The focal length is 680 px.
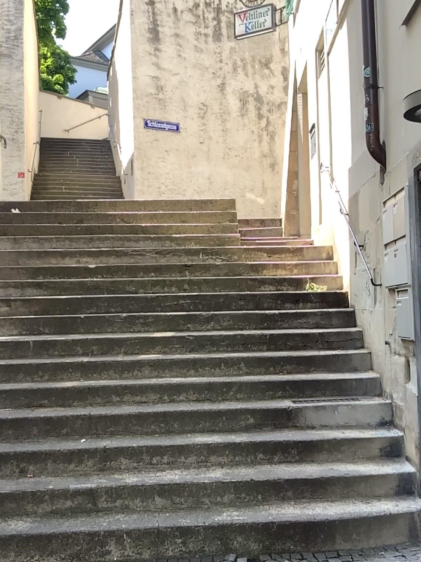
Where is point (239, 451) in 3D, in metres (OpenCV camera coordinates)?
(0.19, 1.13, 4.49)

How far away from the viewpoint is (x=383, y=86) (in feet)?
15.5

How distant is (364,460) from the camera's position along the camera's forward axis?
4.29 meters

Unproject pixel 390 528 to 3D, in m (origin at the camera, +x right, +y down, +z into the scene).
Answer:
(1.03, 1.42, 3.87)

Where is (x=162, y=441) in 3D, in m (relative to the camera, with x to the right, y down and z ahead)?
(-0.32, 1.07, 4.55)

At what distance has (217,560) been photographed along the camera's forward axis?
12.1ft

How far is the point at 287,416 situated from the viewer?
188 inches

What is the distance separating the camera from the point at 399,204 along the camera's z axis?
14.5 feet

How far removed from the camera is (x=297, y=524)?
382 cm

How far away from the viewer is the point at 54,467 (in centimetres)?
433

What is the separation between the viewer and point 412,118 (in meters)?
3.94

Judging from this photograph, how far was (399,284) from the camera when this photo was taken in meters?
4.51
